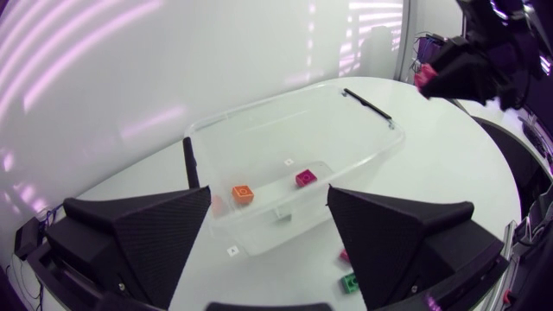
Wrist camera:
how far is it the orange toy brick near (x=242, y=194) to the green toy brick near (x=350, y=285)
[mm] 252 mm
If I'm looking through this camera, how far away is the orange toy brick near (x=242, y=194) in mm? 358 mm
